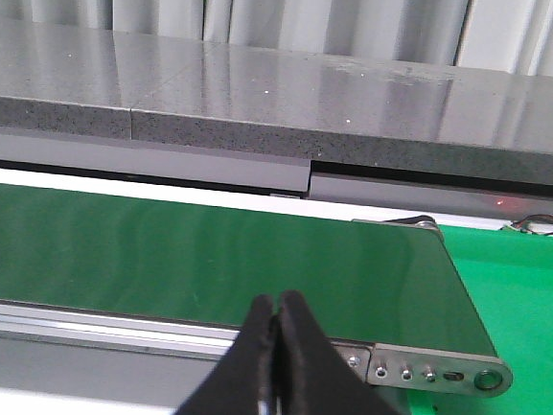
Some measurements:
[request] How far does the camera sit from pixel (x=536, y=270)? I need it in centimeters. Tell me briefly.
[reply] I'd say 49.3 centimeters.
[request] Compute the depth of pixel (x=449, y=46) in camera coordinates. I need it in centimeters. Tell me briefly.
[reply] It's 106.8 centimeters away.
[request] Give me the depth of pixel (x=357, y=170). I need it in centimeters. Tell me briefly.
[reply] I'd say 59.7 centimeters.
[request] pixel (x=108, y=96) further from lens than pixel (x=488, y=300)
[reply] Yes.
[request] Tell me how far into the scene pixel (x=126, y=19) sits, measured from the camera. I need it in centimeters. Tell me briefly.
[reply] Looks like 110.6 centimeters.
